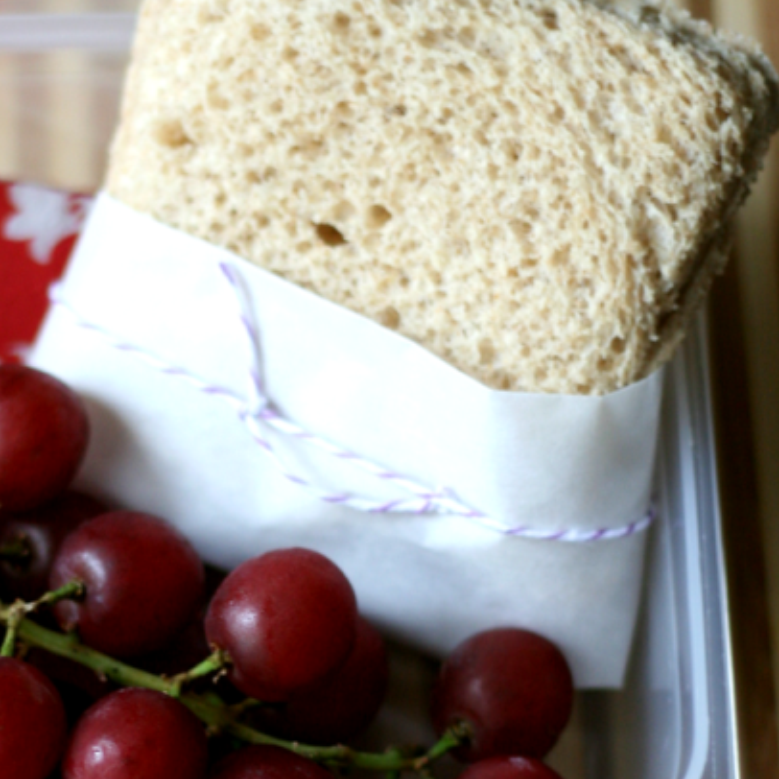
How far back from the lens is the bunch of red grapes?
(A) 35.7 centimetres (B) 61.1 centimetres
A
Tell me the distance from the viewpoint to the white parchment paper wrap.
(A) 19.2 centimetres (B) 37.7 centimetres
B
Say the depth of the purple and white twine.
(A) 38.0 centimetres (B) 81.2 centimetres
A
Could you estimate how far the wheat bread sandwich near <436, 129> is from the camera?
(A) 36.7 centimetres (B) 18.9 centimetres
A
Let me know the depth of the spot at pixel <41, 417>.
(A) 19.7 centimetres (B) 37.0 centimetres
B
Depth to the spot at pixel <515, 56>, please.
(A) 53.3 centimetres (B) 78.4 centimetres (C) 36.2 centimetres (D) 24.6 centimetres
C
